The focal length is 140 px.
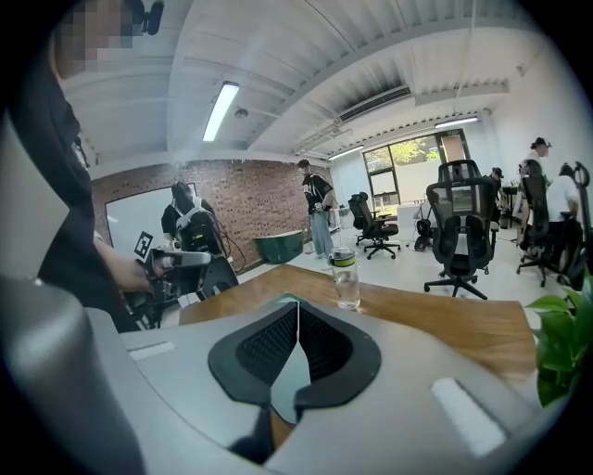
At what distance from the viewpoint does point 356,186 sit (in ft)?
15.652

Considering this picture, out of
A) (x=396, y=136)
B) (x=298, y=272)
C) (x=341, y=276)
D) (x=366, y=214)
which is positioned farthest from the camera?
(x=396, y=136)

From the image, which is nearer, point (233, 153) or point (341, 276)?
point (341, 276)

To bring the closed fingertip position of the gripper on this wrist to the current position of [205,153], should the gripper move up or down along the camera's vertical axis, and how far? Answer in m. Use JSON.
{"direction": "up", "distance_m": 1.609}

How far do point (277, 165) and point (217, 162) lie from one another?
159.0 cm

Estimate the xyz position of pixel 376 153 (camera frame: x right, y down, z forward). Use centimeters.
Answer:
(269.8, -271.5, 411.2)

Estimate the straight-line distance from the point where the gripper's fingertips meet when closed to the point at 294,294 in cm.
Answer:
41.9

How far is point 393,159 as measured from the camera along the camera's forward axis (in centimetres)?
380.1

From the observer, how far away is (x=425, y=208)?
5.858ft

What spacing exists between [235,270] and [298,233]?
5.308 ft

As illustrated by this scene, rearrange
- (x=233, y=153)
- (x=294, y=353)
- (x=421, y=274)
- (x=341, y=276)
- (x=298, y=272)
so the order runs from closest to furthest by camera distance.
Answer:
1. (x=294, y=353)
2. (x=341, y=276)
3. (x=298, y=272)
4. (x=421, y=274)
5. (x=233, y=153)

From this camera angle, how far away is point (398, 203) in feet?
13.276

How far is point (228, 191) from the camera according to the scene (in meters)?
2.625

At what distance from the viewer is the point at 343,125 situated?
2371mm

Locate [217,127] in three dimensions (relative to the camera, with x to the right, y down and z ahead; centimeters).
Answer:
(-117.1, -149.3, 155.4)

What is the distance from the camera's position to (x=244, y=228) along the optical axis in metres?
2.862

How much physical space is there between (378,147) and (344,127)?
2479mm

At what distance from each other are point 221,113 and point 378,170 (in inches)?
188.56

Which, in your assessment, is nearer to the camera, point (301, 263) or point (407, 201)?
point (301, 263)

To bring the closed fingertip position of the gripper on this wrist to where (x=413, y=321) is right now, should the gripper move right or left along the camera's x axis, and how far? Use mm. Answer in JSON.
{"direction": "right", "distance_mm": 279}

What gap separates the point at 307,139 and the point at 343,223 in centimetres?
297.6

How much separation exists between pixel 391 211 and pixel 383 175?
49.20 inches

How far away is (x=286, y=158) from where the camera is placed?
148.34 inches

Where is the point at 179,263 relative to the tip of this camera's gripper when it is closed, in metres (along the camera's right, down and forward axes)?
(-0.220, 0.008, 0.107)

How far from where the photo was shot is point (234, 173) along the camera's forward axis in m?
2.723

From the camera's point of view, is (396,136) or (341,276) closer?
(341,276)

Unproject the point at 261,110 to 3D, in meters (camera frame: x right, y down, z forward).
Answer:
(-0.590, -1.916, 1.764)
